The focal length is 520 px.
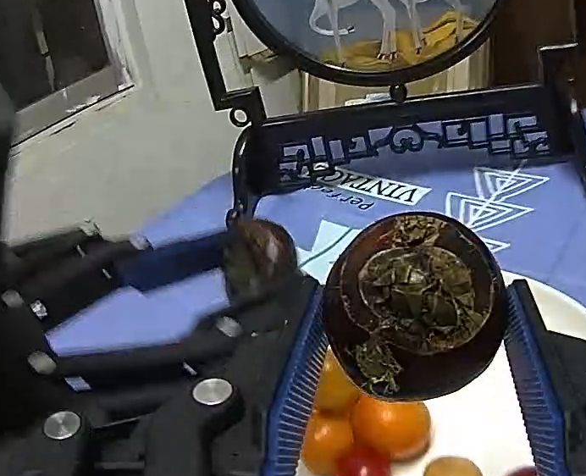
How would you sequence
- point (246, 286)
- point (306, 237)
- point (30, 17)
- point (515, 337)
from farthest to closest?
point (30, 17) > point (306, 237) > point (246, 286) > point (515, 337)

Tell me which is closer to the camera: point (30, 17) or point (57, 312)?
point (57, 312)

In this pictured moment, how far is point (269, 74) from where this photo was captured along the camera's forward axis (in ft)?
5.315

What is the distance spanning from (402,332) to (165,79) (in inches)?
56.76

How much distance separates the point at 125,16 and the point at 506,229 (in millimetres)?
1252

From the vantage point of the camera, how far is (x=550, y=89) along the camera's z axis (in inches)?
18.28

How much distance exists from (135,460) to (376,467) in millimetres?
214

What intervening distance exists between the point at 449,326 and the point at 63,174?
1.376 meters

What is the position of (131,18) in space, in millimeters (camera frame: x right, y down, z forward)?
(-474, -578, 1312)

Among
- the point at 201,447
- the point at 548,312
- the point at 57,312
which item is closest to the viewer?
the point at 201,447

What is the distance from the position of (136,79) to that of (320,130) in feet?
3.419

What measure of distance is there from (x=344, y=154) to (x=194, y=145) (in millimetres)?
1045

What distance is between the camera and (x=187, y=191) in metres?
1.559

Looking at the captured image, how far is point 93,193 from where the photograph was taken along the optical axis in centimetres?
137.3

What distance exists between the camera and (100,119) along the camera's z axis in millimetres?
1329

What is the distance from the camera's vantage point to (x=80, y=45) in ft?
4.363

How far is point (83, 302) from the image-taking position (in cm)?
18.9

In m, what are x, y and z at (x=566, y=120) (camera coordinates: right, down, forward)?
(0.275, -0.116, 0.468)

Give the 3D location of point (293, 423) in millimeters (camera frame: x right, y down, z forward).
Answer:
(-1, 33, 90)

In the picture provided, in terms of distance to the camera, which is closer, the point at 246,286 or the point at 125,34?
the point at 246,286

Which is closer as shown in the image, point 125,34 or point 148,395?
point 148,395

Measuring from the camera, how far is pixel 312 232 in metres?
0.525

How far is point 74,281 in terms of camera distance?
186mm
